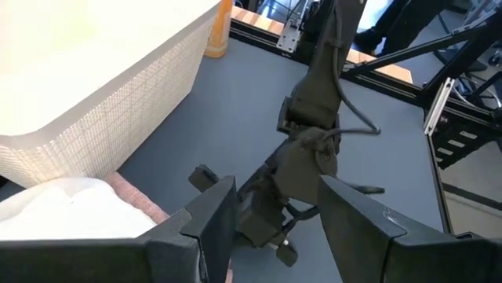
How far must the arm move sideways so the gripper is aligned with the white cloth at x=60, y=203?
From here, 188 mm left.
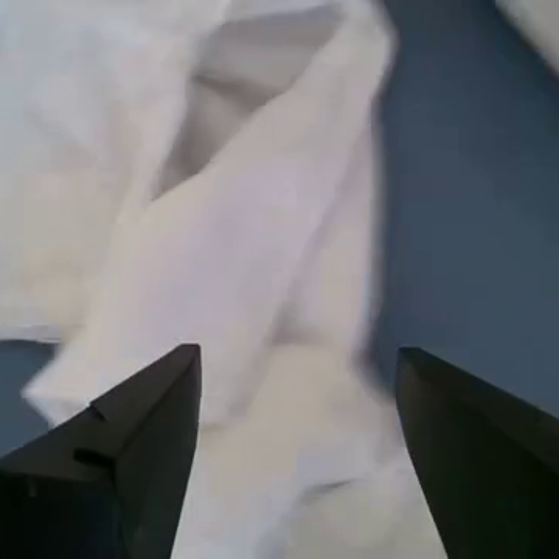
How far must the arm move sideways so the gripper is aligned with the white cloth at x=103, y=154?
From here, 105 mm left.
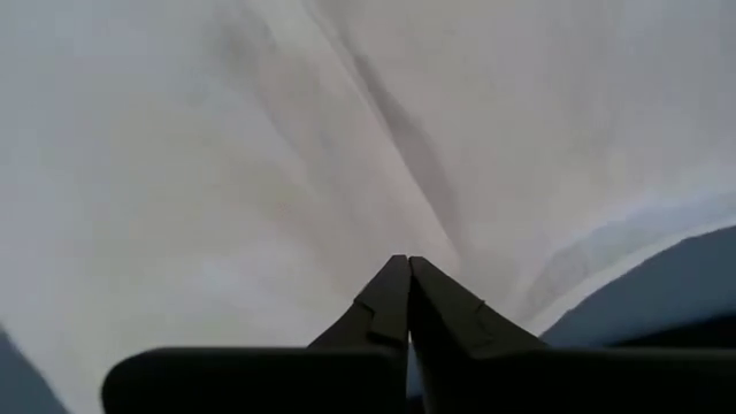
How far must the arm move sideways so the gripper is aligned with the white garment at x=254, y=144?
From here, 56 mm left.
